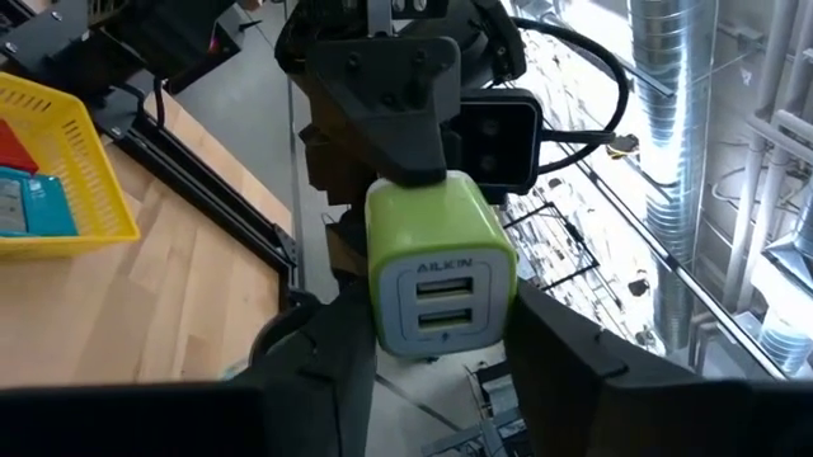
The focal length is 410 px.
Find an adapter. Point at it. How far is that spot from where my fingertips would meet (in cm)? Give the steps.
Where the fingertips would meet: pixel (445, 296), depth ≈ 10.9 cm
Adapter: pixel (441, 254), depth ≈ 8.5 cm
Forward = object depth - fingertip depth = 8.5 - 10.9 = -2.4 cm
Right of the fingertips ≈ -0.3 cm
Down from the fingertips ≈ -1.3 cm
Total distance = √(forward² + right² + down²) = √((-2.4)² + (-0.3)² + (-1.3)²) = 2.7 cm
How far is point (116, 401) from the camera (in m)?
0.035
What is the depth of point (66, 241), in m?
0.307
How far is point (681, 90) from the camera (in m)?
2.861
